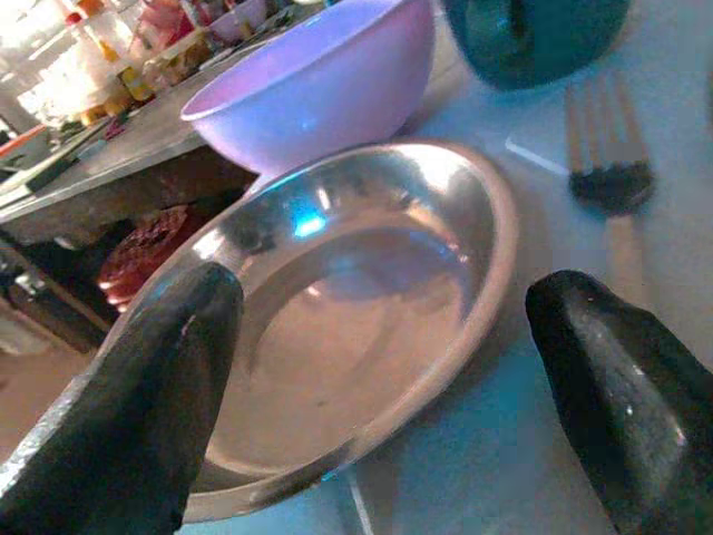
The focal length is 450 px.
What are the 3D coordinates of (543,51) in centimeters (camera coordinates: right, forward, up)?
(7.8, 19.0, 8.9)

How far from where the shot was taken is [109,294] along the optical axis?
107.5 centimetres

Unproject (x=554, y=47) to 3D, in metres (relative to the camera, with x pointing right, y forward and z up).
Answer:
(0.082, 0.188, 0.090)

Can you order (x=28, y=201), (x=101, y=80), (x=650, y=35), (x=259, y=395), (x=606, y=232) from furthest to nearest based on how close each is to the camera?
(x=101, y=80) > (x=28, y=201) > (x=650, y=35) > (x=259, y=395) > (x=606, y=232)

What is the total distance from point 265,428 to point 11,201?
1014mm

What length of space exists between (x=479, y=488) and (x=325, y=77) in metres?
0.16

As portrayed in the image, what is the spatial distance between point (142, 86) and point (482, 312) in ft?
3.82

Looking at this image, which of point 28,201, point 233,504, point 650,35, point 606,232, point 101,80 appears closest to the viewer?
point 233,504

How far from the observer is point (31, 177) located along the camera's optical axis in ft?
2.80

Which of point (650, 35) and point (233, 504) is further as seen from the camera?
point (650, 35)

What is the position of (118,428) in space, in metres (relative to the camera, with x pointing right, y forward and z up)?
(-0.030, 0.056, -0.021)

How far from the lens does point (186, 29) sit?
1058mm

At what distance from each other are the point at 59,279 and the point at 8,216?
310 mm

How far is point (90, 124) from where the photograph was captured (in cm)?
107.5

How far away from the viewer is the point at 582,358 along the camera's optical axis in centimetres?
7.4

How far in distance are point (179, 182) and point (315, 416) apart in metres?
0.58

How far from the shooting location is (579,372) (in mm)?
75

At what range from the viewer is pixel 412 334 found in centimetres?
14.1

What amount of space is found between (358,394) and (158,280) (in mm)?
114

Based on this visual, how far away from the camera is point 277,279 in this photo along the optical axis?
0.641ft

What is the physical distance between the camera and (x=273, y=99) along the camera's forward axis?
0.613 ft

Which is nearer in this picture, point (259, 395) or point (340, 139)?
point (259, 395)
